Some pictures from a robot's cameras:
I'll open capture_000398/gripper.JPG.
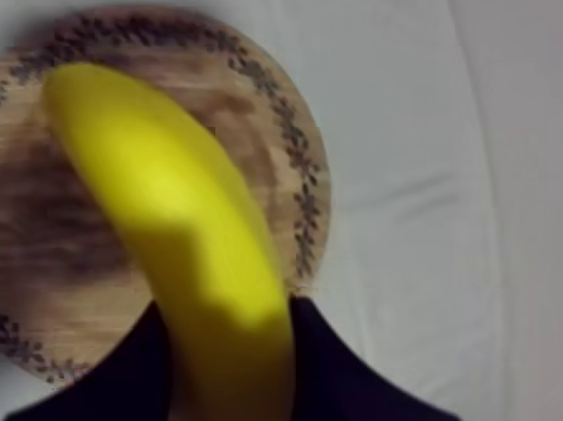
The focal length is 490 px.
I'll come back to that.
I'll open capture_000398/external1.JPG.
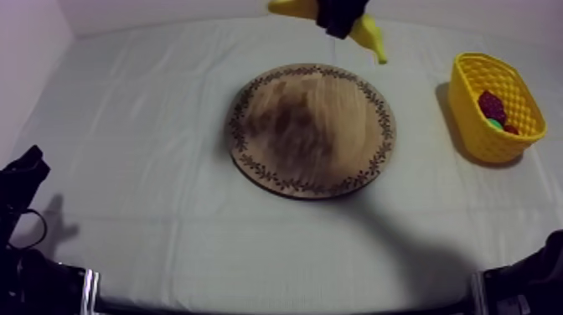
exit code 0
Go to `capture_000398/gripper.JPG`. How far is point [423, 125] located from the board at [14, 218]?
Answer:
approximately 36.9 cm
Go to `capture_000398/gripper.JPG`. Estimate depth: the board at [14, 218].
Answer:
approximately 31.0 cm
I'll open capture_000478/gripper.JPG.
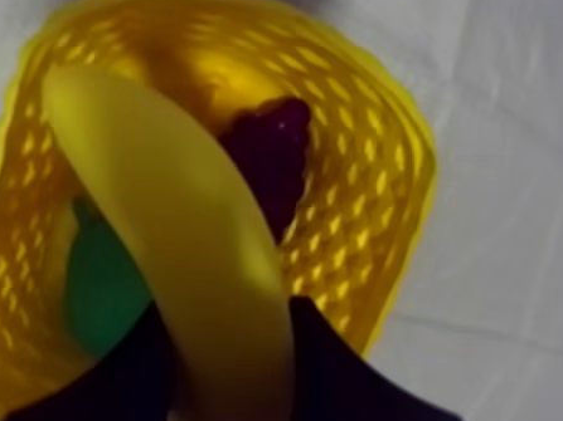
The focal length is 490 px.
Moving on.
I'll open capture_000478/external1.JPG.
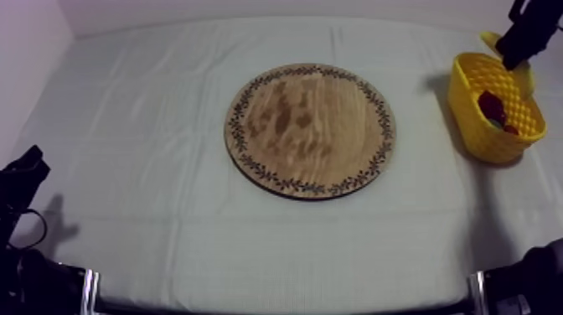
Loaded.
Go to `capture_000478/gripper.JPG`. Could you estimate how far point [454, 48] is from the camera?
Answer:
approximately 30.8 cm
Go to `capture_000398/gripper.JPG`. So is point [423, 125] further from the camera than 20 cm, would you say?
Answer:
yes
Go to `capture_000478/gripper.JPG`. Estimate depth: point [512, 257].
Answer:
approximately 37.0 cm
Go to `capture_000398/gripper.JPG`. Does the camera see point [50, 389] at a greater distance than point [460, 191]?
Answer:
no
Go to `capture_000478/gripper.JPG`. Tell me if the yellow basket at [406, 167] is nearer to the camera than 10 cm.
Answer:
no
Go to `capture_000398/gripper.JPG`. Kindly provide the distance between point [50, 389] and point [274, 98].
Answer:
approximately 28.9 cm
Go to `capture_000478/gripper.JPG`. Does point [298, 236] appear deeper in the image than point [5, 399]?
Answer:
yes
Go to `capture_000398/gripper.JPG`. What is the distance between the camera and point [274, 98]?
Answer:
approximately 38.1 cm
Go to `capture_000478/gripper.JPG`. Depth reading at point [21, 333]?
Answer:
approximately 20.3 cm
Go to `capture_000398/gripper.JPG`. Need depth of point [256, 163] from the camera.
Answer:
approximately 38.3 cm
